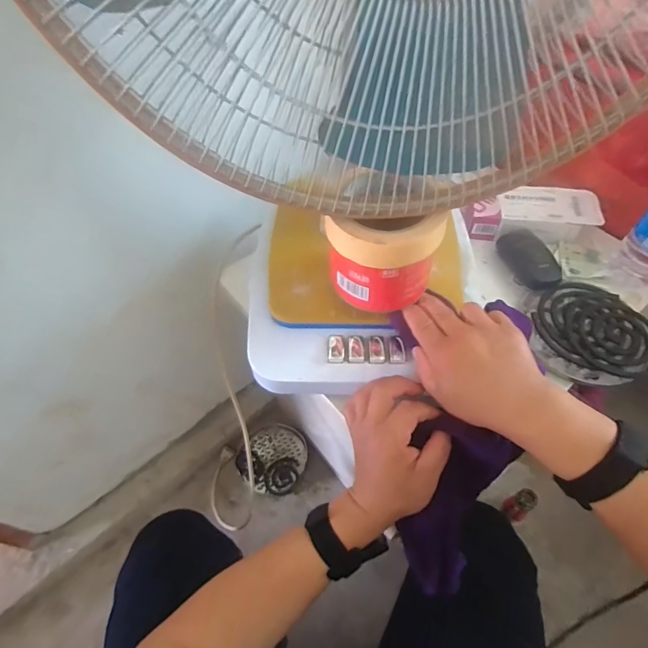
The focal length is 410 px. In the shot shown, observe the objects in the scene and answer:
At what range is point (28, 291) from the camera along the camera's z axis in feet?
1.707

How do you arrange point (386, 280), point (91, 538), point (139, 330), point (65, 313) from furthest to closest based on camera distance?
point (91, 538)
point (139, 330)
point (65, 313)
point (386, 280)

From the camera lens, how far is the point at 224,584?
357 mm

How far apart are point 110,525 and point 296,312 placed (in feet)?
2.033

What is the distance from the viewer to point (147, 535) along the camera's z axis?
56.0cm

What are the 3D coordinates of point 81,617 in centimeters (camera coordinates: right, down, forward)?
(-42.3, 51.2, 72.9)

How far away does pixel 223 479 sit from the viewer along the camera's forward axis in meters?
0.864

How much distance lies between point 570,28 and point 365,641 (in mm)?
837

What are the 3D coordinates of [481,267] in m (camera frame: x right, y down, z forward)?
(0.213, -0.077, 0.550)

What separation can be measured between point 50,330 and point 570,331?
0.660 meters

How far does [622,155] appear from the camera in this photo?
53.1 cm

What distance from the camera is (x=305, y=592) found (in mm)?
367

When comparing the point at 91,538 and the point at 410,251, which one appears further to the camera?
the point at 91,538

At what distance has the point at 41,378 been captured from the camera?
58.9 cm

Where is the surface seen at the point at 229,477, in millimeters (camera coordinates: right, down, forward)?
(-197, 321, 864)

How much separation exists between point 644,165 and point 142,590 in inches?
33.03

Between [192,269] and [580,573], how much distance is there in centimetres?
85.5

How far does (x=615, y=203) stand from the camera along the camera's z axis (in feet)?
1.803

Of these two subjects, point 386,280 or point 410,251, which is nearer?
point 410,251

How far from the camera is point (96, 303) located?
23.65 inches

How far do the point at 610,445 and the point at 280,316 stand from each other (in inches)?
12.19

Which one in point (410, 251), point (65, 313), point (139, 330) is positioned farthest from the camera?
point (139, 330)

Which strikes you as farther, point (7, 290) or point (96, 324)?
point (96, 324)
